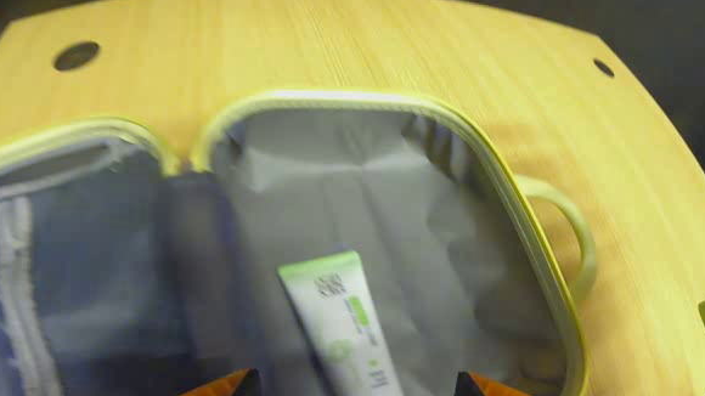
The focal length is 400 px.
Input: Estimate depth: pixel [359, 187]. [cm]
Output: 32 cm
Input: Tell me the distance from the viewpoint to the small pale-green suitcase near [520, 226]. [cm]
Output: 26 cm
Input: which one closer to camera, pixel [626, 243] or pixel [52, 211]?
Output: pixel [52, 211]
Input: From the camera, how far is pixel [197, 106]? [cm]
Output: 33 cm
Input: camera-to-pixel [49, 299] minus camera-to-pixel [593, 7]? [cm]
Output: -38 cm
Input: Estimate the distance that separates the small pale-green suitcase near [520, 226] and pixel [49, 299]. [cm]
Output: 33 cm
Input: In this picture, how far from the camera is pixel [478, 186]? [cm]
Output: 29 cm
